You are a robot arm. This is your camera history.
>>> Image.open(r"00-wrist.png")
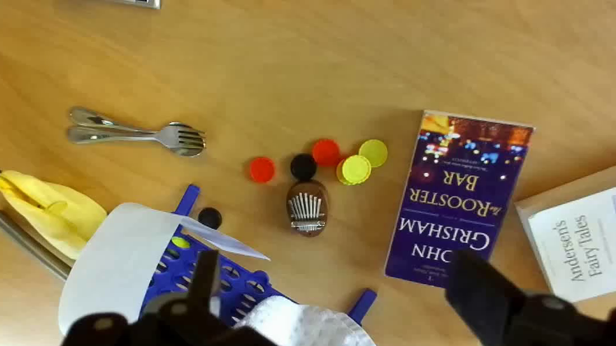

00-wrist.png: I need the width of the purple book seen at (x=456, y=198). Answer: approx. 4.1in
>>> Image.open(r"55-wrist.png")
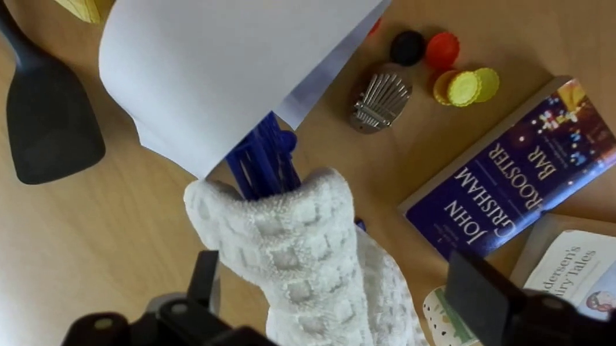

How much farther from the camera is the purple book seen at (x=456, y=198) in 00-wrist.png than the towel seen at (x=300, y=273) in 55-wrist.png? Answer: 9.8in
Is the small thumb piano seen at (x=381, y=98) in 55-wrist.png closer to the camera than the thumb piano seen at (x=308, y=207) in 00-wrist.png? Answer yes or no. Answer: yes
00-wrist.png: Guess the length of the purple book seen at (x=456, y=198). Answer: approx. 7.4in
